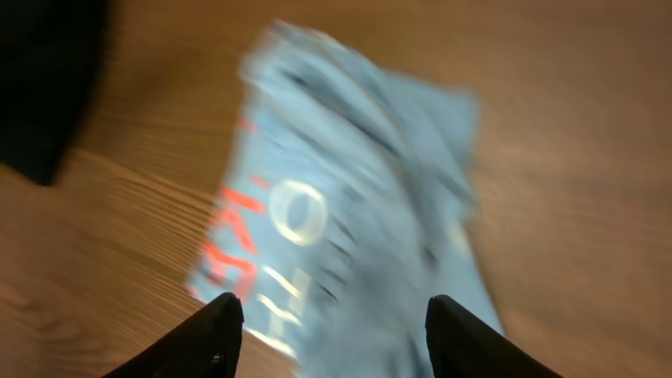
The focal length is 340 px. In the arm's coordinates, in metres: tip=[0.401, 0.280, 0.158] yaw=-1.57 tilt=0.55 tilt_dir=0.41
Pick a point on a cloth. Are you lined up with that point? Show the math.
Cloth: at (337, 247)
Going straight down, the gripper lands at: (381, 254)
Gap right in the image ≈ -0.027 m
Gap up in the image ≈ 0.005 m
Image right, in the arm's axes = (cos(yaw), sin(yaw)) = (cos(-1.57), sin(-1.57)) = (0.001, -1.000)
Image up, in the arm's axes = (-sin(yaw), cos(yaw)) = (1.000, 0.001)
Move = gap right · image right + gap up · image up = -0.027 · (0.001, -1.000) + 0.005 · (1.000, 0.001) = (0.005, 0.027) m
New position = tip + move = (0.401, 0.280) + (0.005, 0.027) = (0.406, 0.307) m
Length of the move = √(0.005² + 0.027²) = 0.027 m
Lined up (within 0.02 m)? 0.027 ≥ 0.02, so no
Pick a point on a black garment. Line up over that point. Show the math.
Black garment: at (53, 29)
Going straight down, the gripper lands at: (381, 254)
Gap right in the image ≈ -0.333 m
Gap up in the image ≈ 0.210 m
Image right, in the arm's axes = (cos(yaw), sin(yaw)) = (cos(-1.57), sin(-1.57)) = (0.001, -1.000)
Image up, in the arm's axes = (-sin(yaw), cos(yaw)) = (1.000, 0.001)
Move = gap right · image right + gap up · image up = -0.333 · (0.001, -1.000) + 0.210 · (1.000, 0.001) = (0.210, 0.333) m
New position = tip + move = (0.401, 0.280) + (0.210, 0.333) = (0.611, 0.613) m
Length of the move = √(0.210² + 0.333²) = 0.394 m
Lined up to begin with (within 0.02 m)? 0.394 ≥ 0.02, so no
